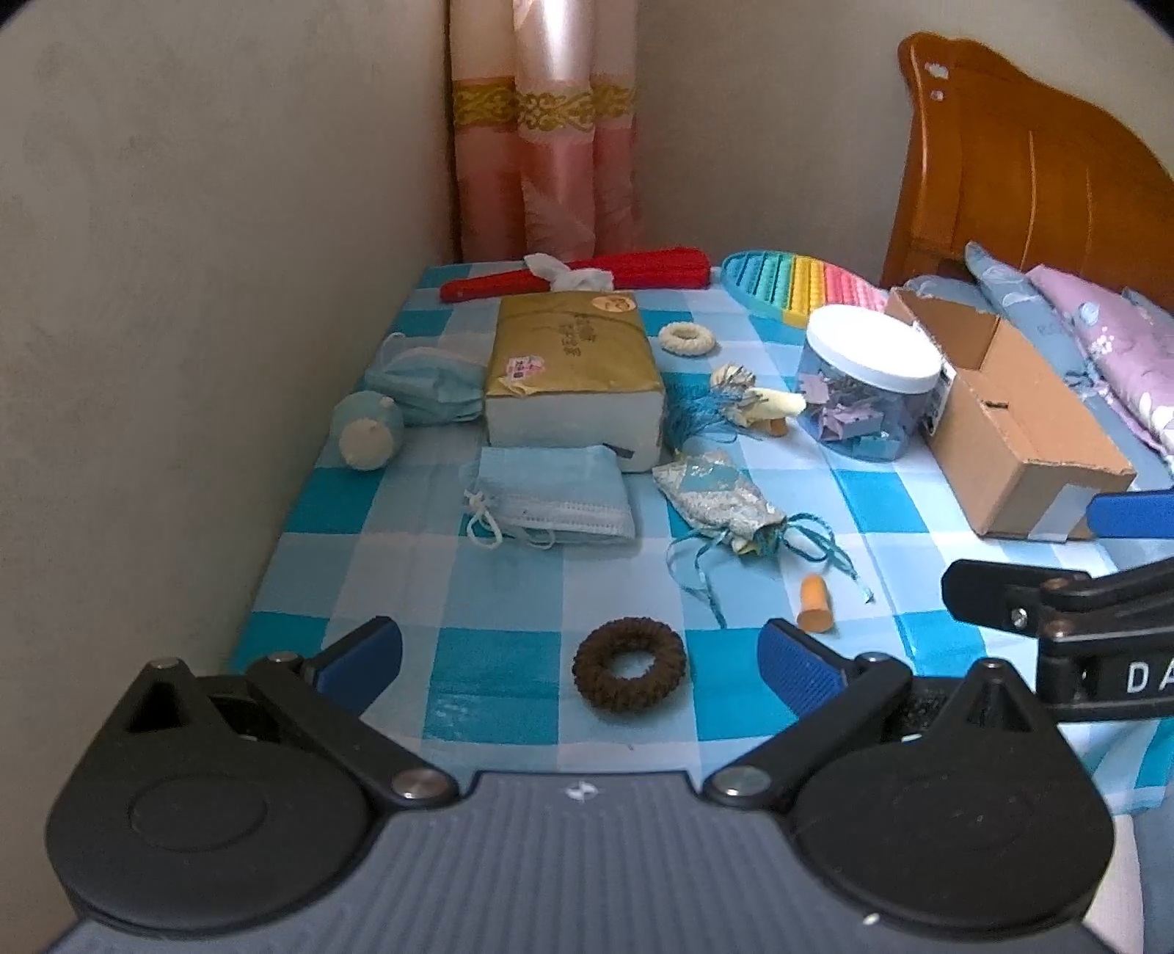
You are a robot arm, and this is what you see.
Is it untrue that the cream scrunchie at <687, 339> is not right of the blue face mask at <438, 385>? Yes.
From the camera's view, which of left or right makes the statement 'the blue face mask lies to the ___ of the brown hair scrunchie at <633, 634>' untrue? Right.
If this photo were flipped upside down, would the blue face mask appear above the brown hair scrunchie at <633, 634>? No.
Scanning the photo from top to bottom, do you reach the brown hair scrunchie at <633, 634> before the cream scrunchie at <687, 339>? No.
